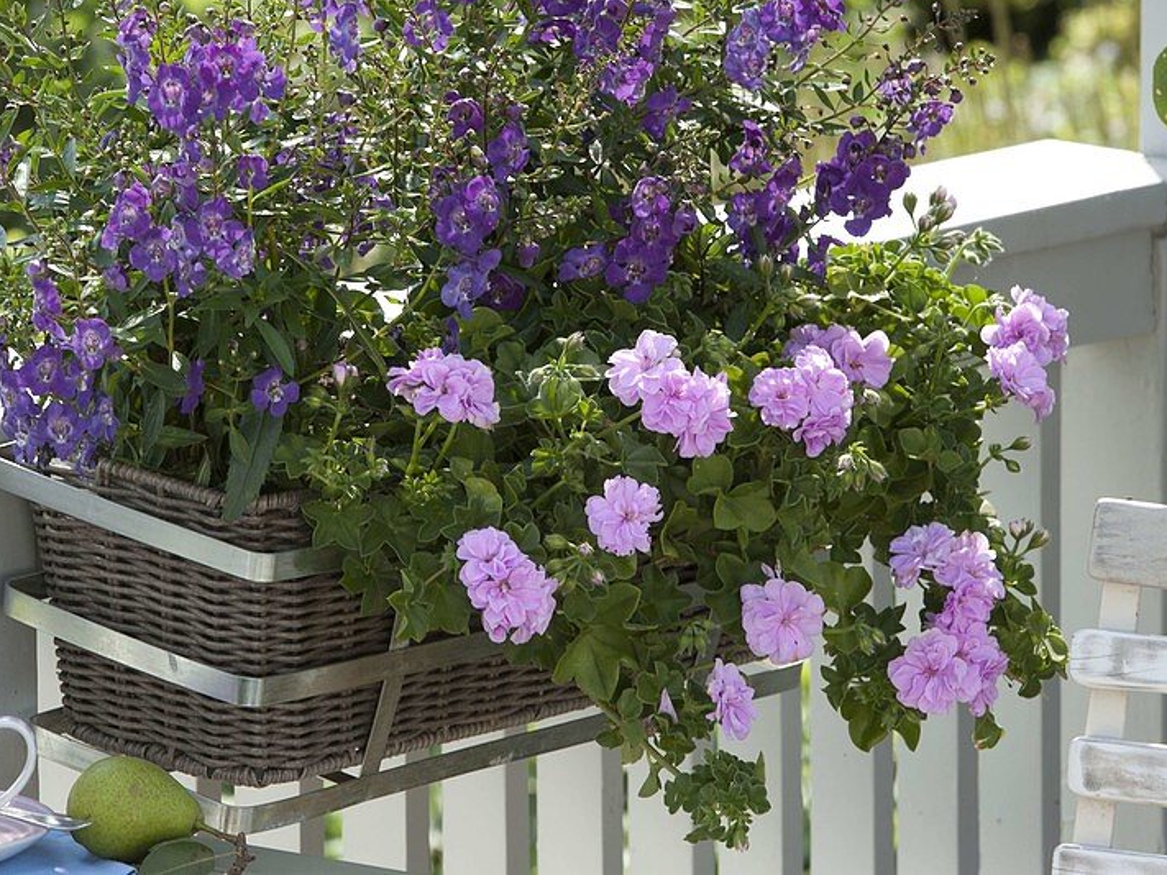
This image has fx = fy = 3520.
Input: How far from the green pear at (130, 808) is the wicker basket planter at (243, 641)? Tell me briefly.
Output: 0.13m
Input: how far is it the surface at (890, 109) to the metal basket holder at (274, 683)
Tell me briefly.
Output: Just about 0.52m.
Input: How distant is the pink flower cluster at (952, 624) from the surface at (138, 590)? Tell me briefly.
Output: The distance is about 0.49m.
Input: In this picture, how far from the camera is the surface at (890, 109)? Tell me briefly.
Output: The camera is 2.16m from the surface at (890, 109).
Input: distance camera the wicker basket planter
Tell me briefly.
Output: Close to 2.05m.
